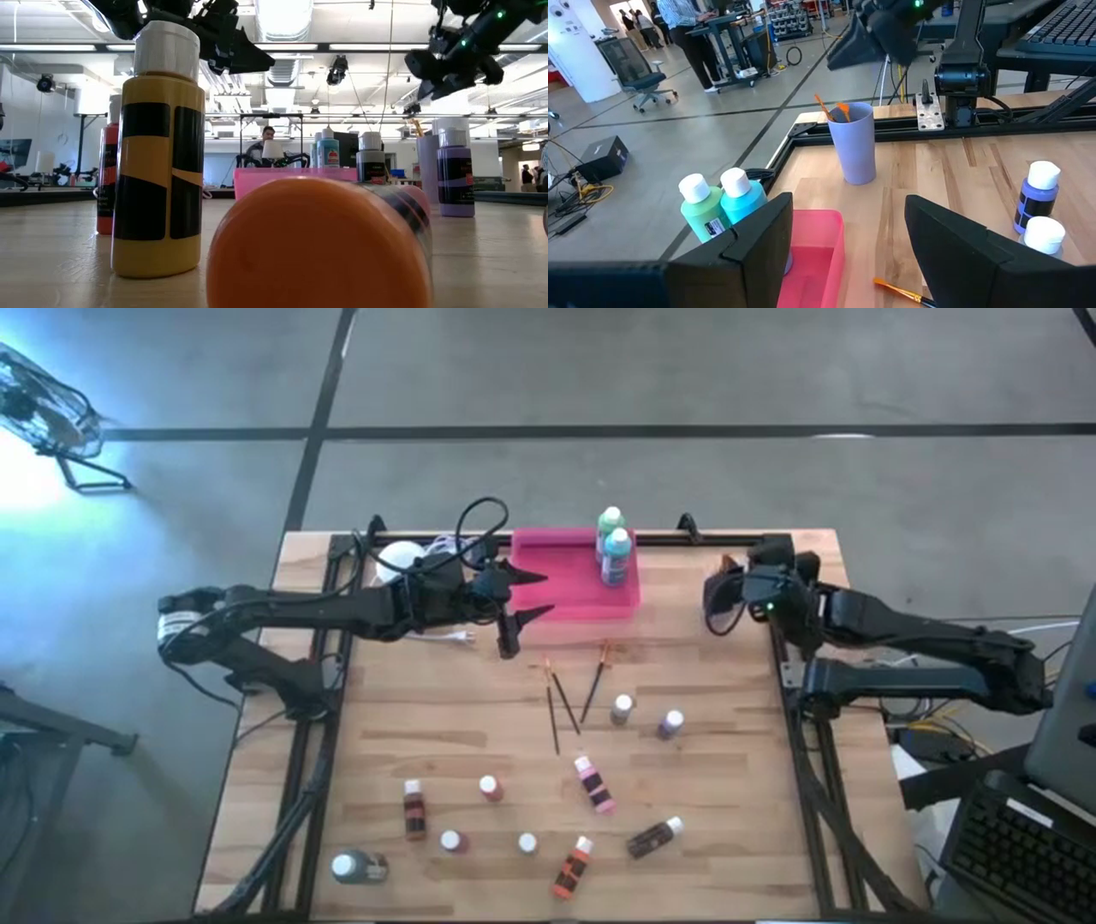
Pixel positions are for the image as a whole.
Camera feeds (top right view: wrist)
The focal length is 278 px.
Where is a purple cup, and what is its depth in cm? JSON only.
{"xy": [854, 140], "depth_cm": 44.3}
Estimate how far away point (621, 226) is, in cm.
195.8
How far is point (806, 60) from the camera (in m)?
4.57
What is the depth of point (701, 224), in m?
0.31
